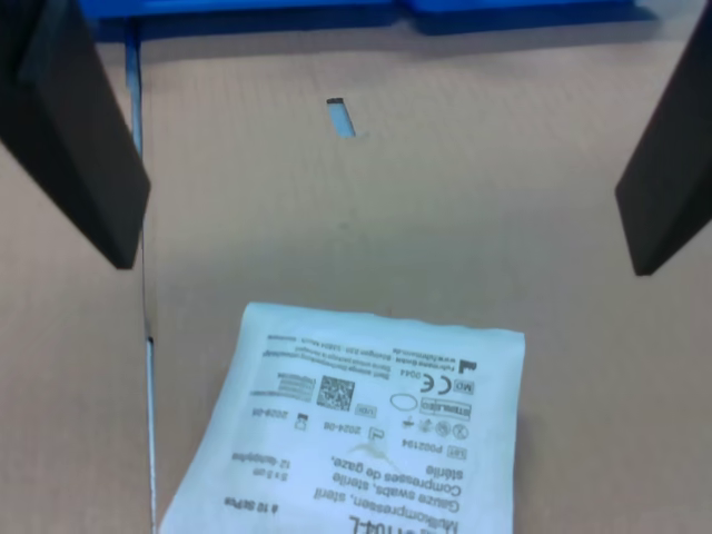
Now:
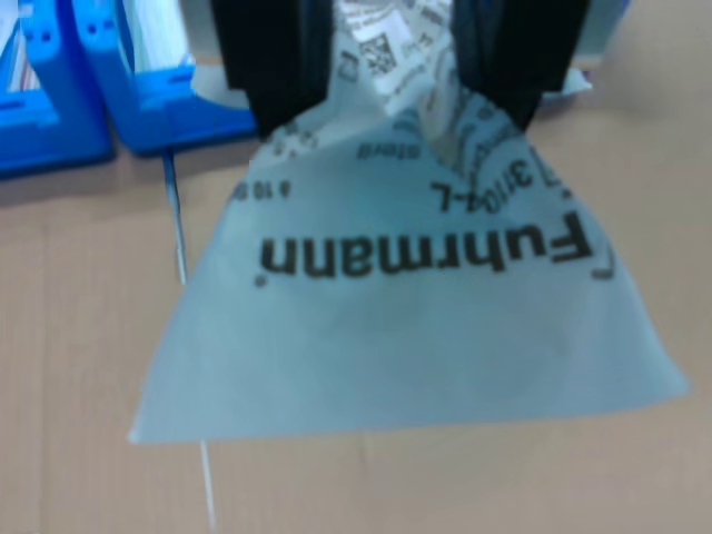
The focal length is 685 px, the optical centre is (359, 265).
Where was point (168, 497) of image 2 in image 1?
[79, 459]
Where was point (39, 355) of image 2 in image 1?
out of view
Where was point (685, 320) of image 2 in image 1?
out of view
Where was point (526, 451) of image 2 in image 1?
[693, 409]
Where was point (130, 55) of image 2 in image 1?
out of view
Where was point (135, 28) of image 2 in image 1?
out of view
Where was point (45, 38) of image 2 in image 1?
out of view
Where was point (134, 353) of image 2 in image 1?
[51, 248]
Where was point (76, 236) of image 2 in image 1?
out of view
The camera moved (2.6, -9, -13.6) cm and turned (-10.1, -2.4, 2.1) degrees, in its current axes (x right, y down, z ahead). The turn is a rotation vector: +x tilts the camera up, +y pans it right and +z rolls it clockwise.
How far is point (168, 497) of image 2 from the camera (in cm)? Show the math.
Same point in image 1: (79, 459)
Lens distortion: small
Corrected for the turn = (79, 459) rotated by (10.1, 2.4, -2.1) degrees = (126, 341)
Disparity in y = 341 − 497 = -156 px
Pixels from centre = 341 − 265 = 76 px
Depth = (focal length × move down − pixels from centre × move ahead) ÷ disparity = (685 × (-9) − 76 × (-13.6)) ÷ (-156) = (-6165 − (-1033.6)) ÷ (-156) = -5131.4 ÷ (-156) = 32.9 cm
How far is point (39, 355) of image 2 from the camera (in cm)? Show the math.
Same point in image 1: out of view, so can't triangulate
Estimated depth ≈ 36.5 cm
